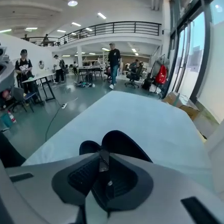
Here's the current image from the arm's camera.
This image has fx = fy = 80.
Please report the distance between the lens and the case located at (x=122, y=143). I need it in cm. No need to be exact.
19 cm

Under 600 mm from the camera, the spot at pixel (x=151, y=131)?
Yes

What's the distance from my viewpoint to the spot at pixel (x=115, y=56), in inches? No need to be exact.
100 in

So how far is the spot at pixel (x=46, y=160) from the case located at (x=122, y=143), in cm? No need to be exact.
21 cm

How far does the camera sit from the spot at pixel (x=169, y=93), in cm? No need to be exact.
110 cm

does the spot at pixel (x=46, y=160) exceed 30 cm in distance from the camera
No

